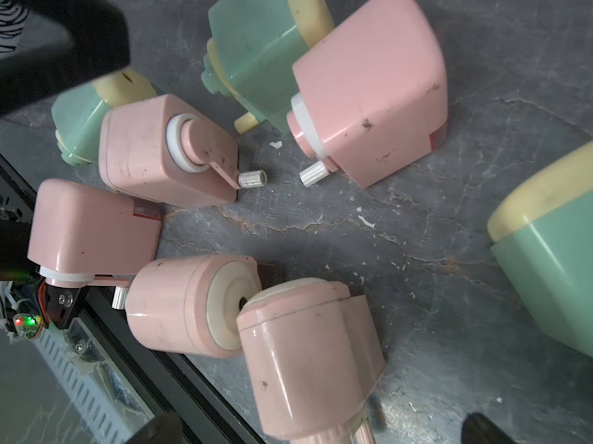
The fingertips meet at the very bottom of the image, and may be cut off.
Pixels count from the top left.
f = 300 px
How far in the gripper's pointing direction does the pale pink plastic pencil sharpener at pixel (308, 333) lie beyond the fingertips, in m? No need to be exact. 0.04 m
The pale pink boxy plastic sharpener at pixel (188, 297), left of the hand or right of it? left
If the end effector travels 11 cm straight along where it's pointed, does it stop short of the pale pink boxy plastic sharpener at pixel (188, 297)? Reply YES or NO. NO
